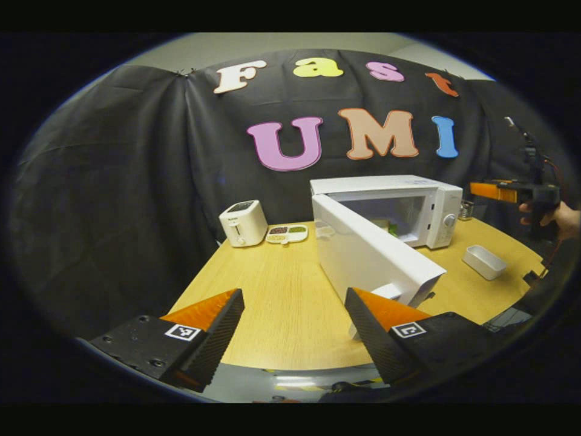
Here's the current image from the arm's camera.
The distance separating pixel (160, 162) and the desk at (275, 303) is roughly 27.9 inches.
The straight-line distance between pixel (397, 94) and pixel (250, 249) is 38.4 inches.
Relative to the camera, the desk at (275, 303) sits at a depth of 15.2 inches.
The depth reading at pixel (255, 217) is 26.7 inches.
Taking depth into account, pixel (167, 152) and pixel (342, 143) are 28.5 inches apart.
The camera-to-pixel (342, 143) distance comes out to 28.0 inches.
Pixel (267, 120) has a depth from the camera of 27.3 inches.
